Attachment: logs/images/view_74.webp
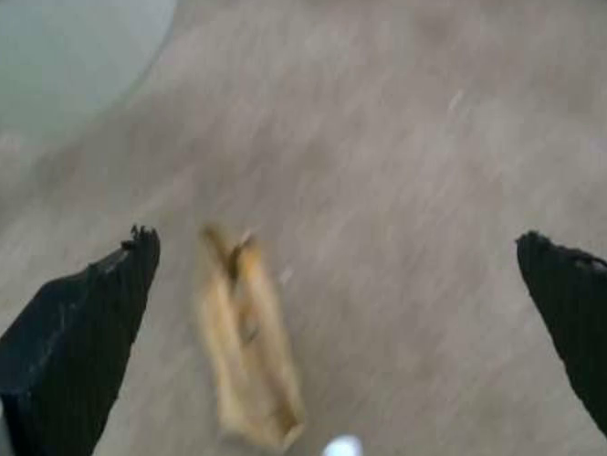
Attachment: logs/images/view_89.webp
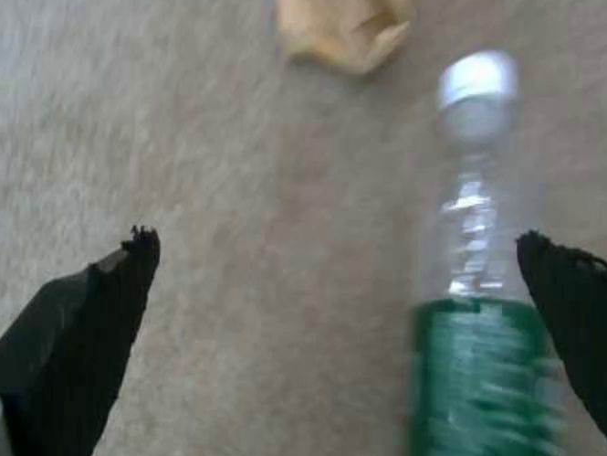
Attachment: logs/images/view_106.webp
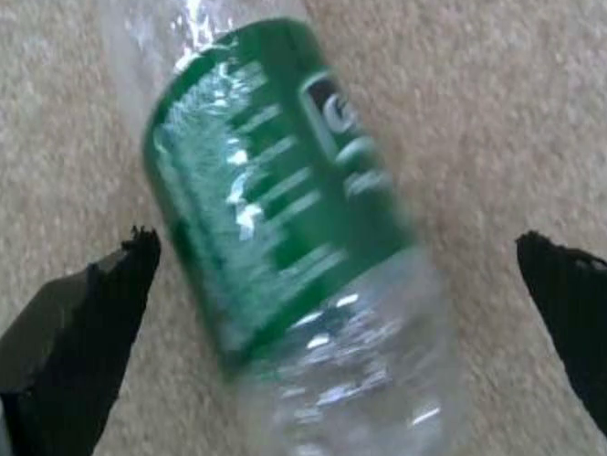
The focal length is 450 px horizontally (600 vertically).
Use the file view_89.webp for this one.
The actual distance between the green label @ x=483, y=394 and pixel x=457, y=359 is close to 0.012 m.
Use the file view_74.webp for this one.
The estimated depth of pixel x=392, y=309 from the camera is 0.505 m.
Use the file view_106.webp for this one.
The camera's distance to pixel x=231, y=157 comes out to 0.118 m.
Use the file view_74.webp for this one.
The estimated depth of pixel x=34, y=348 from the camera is 0.076 m.
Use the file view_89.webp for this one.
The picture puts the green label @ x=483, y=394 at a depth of 0.155 m.
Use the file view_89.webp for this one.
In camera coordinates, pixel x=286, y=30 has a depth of 0.265 m.
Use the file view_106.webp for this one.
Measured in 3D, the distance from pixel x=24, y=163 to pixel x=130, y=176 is 0.040 m.
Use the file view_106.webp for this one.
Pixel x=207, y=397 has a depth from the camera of 0.156 m.
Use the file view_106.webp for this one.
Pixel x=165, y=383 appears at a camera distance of 0.156 m.
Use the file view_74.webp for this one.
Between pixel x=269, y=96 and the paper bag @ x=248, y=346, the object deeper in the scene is pixel x=269, y=96.
